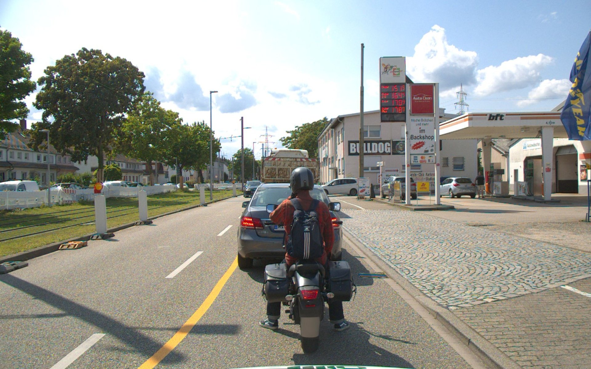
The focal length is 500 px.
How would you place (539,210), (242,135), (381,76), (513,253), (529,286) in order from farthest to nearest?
(242,135) > (381,76) > (539,210) > (513,253) > (529,286)

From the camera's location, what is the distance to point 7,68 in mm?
23825

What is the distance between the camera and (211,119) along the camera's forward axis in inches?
1639

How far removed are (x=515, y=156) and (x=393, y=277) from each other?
1788 inches

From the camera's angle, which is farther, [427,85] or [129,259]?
[427,85]

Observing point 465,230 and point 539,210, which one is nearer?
point 465,230

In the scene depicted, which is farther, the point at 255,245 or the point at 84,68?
the point at 84,68

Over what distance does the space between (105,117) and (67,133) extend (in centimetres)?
524

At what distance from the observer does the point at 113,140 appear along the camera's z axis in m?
46.3

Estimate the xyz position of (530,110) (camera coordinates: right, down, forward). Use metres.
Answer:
(13.29, -3.90, 28.69)

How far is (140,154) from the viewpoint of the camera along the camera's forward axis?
54.9 meters

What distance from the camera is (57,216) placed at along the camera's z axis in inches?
960

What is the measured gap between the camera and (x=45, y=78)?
1572 inches

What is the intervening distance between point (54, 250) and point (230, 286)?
21.0 ft

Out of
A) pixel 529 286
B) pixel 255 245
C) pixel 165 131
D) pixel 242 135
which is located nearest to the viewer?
pixel 529 286

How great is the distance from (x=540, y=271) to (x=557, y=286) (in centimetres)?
100

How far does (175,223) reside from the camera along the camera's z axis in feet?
59.8

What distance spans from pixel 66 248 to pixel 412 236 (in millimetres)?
8702

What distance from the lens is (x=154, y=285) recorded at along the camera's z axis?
23.8ft

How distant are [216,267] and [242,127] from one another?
62.0 m

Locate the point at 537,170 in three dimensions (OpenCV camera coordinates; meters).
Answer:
(14.38, -0.65, 30.17)

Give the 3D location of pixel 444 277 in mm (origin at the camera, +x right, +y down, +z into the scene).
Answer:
(2247, 1425, 7756)

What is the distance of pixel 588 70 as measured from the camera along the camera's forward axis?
16511 mm
